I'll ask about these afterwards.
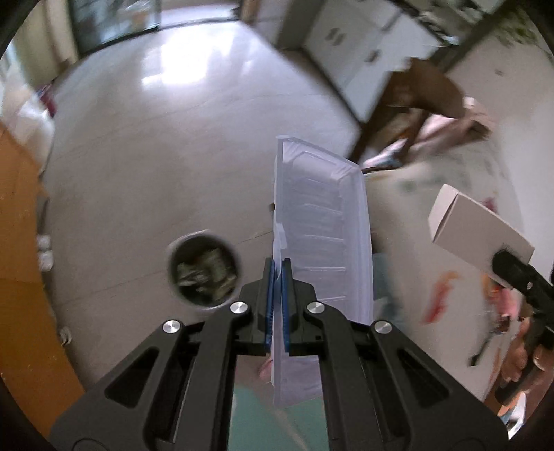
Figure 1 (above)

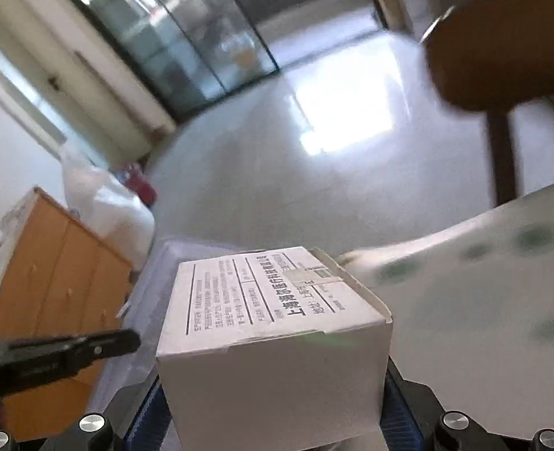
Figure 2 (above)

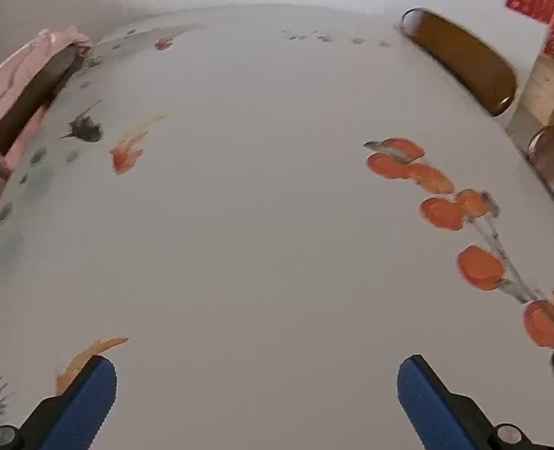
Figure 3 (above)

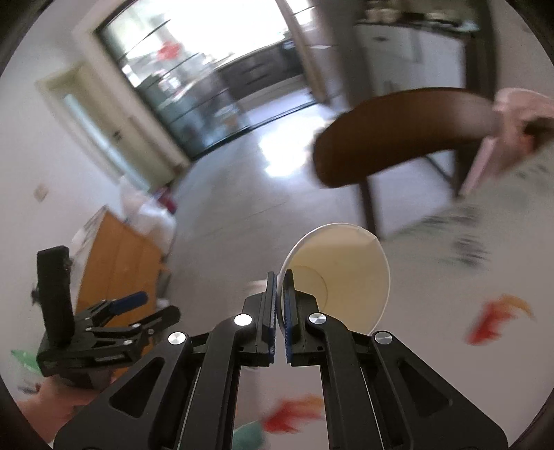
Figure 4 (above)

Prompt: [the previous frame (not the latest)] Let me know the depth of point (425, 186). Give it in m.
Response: 0.404 metres from the camera.

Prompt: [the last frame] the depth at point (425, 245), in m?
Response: I'd say 0.224 metres.

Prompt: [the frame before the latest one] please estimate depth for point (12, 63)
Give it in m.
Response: The camera is 0.513 metres from point (12, 63).

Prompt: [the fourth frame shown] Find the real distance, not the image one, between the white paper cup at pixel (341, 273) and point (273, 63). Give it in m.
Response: The distance is about 3.041 metres.

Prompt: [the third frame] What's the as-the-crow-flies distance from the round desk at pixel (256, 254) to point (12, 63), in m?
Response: Best guess: 0.657 metres.

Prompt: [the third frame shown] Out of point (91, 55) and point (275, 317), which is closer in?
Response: Point (275, 317), by the look of it.

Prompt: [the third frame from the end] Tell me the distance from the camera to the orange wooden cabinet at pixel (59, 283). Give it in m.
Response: Close to 1.019 metres.

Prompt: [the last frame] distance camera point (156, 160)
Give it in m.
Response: Somewhere near 2.071 metres.

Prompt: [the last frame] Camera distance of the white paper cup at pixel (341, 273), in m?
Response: Roughly 0.137 metres from the viewpoint.

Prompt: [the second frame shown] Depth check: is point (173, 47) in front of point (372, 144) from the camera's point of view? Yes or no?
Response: no

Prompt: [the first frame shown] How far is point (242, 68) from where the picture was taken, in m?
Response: Somewhere near 1.196 metres.

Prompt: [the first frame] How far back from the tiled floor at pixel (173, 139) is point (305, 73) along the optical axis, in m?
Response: 0.445 metres.

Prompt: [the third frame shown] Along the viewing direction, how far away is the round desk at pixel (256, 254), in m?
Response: That's 0.326 metres.

